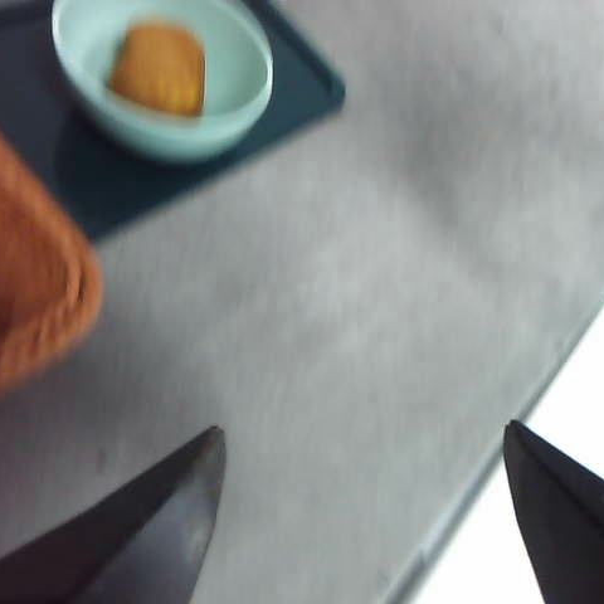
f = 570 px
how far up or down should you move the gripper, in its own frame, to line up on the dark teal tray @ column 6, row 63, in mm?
Move the gripper 86mm up.

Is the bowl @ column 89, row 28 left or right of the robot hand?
Left!

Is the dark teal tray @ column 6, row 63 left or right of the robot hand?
Left!

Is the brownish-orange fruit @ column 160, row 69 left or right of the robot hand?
Left!

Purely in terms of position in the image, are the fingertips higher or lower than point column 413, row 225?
In the image, the fingertips appear lower than point column 413, row 225.

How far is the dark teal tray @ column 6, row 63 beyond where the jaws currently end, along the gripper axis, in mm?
272mm in the pointing direction.

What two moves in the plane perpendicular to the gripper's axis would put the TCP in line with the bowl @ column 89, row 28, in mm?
The gripper should go 170mm left and 105mm up.

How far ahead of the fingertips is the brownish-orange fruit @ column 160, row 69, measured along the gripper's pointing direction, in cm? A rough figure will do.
The brownish-orange fruit @ column 160, row 69 is 27cm ahead.

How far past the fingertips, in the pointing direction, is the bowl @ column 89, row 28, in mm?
About 281mm.

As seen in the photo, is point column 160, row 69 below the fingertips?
No.

